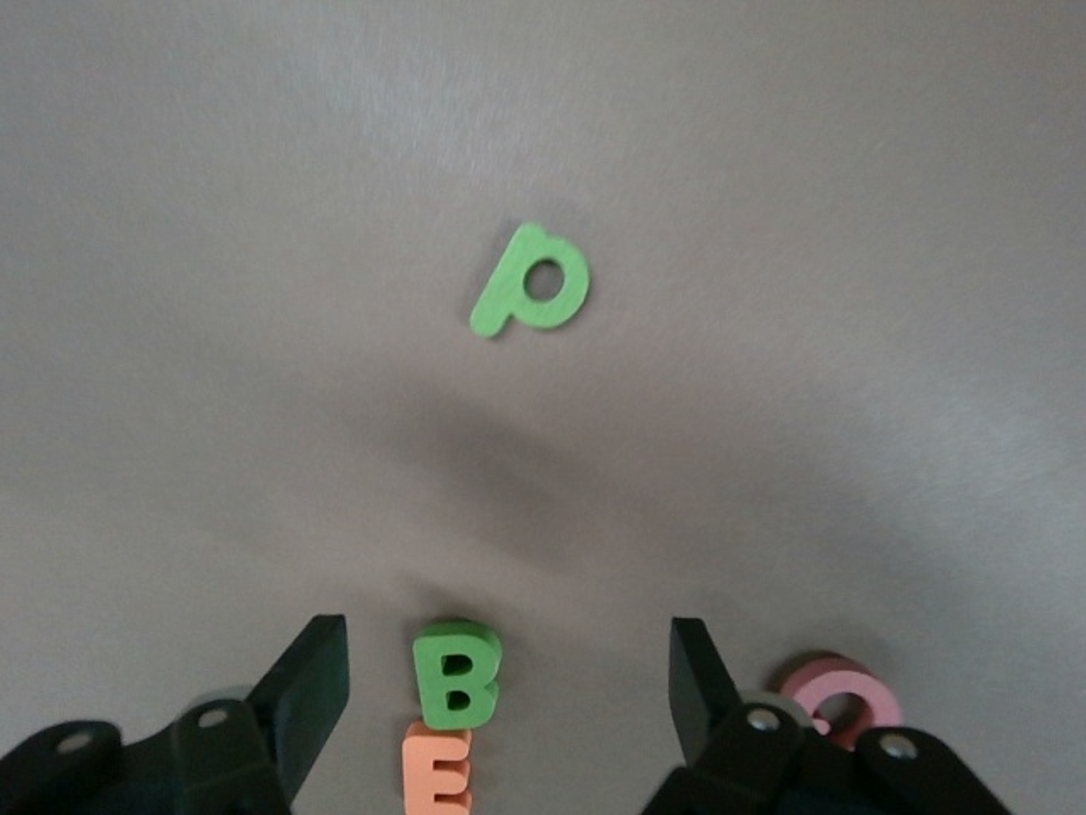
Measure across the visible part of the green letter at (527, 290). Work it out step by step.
Physical size ≈ 2.4 cm
Endpoints: (493, 272), (572, 315)
Size in pixels = √((572 − 493)² + (315 − 272)²) = 90 px
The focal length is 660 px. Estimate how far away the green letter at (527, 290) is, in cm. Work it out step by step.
Depth = focal length × physical size ÷ size in pixels = 660 × 2.4 ÷ 90 = 17.6 cm
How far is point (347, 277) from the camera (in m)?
0.183
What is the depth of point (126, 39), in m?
0.173
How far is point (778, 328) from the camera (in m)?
0.181
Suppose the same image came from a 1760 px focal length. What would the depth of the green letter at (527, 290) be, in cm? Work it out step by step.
Depth = focal length × physical size ÷ size in pixels = 1760 × 2.4 ÷ 90 = 46.9 cm
